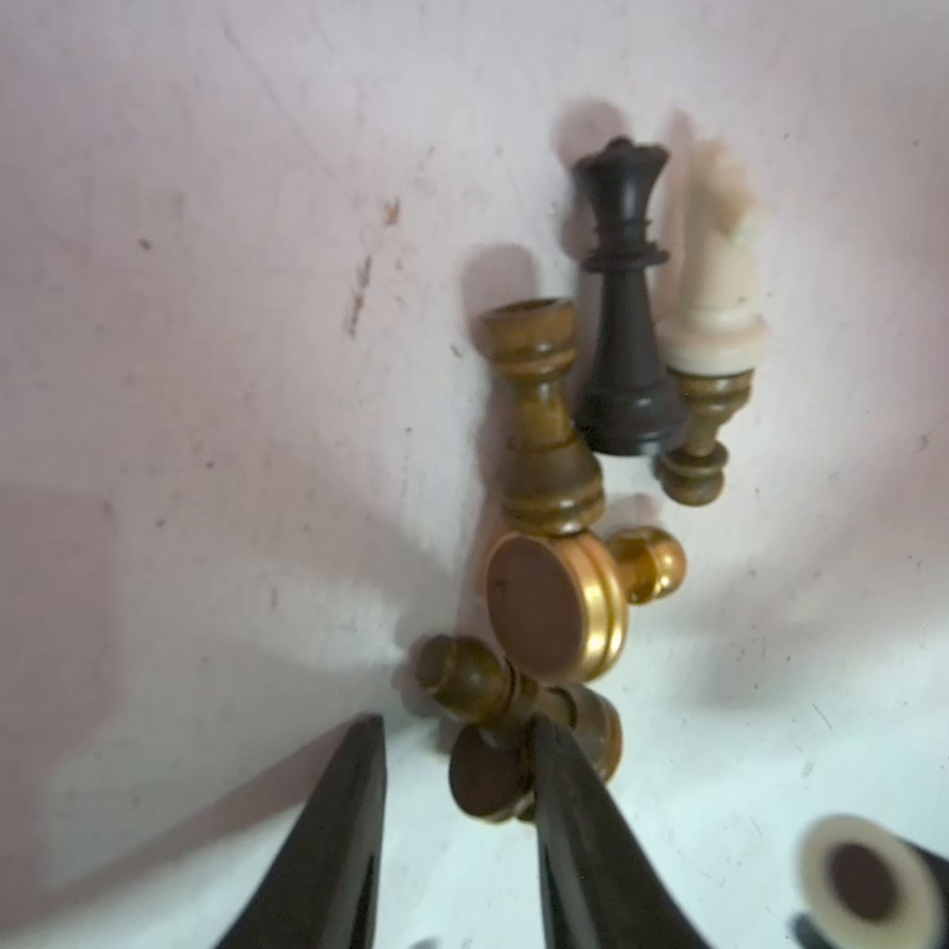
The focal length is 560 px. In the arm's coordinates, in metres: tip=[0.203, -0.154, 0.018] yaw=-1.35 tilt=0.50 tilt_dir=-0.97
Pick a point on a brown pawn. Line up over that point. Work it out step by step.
Brown pawn: at (483, 780)
Spot straight below the gripper: (433, 720)
Gap right in the image ≈ 0.006 m
Gap up in the image ≈ -0.006 m
Image right, in the arm's axes = (cos(yaw), sin(yaw)) = (cos(-1.35), sin(-1.35)) = (0.219, -0.976)
Image up, in the arm's axes = (-sin(yaw), cos(yaw)) = (0.976, 0.219)
Move = gap right × image right + gap up × image up = 0.006 × (0.219, -0.976) + (-0.006) × (0.976, 0.219) = (-0.005, -0.007) m
Goal = tip + move = (0.203, -0.154) + (-0.005, -0.007) = (0.198, -0.161) m
Distance to move = √((-0.005)² + (-0.007)²) = 0.009 m
Lined up before moving (within 0.02 m)? 0.009 < 0.02, so yes
